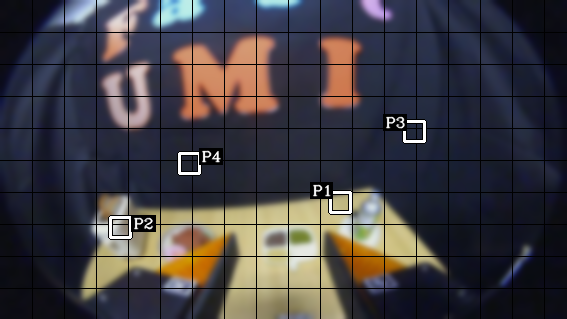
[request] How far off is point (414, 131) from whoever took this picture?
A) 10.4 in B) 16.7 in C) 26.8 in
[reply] C
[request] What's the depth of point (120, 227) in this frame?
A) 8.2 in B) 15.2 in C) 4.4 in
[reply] B
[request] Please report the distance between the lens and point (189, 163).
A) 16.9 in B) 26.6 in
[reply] B
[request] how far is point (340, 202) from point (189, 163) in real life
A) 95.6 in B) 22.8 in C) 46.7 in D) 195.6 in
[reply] B
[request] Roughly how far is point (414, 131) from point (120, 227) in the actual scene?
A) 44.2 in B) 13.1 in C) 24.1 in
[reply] A
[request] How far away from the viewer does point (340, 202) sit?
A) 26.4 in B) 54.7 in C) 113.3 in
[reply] A
